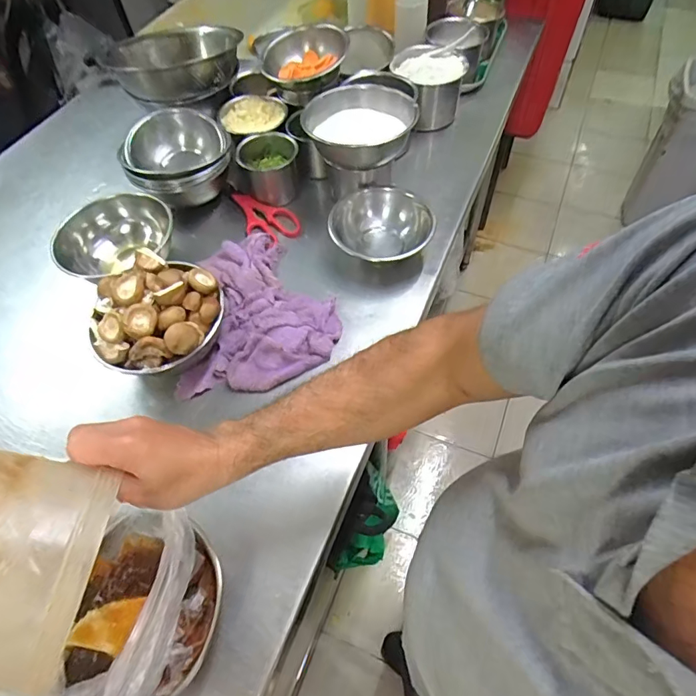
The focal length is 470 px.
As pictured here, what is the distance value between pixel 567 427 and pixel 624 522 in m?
0.07

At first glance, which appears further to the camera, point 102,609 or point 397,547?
point 397,547

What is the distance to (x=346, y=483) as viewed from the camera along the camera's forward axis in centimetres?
55.2

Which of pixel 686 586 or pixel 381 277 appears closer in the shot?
pixel 686 586

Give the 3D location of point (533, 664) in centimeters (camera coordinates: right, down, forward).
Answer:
(8.9, 15.2, 22.4)

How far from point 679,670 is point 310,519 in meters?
0.43

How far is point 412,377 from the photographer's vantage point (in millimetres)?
360

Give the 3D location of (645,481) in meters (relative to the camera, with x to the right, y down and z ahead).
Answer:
(0.122, 0.055, 0.191)

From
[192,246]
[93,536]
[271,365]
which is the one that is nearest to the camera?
[93,536]

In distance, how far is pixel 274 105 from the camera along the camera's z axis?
2.656 feet

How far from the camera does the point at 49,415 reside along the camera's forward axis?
24.01 inches

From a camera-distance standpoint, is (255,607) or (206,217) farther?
(206,217)

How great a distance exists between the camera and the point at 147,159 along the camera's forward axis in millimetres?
754

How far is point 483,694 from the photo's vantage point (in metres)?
0.26

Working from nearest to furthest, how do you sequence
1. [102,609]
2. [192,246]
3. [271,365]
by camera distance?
[102,609], [271,365], [192,246]

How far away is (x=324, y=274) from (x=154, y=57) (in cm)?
59.5

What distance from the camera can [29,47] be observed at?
1.46 m

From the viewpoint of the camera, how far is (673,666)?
0.15 metres

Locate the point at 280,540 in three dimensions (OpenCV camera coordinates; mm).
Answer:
(-77, 220, 533)

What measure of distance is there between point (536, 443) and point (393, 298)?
433 mm

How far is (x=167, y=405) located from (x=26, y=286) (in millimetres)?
342

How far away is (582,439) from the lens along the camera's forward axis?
0.23m

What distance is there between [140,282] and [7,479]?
12.34 inches
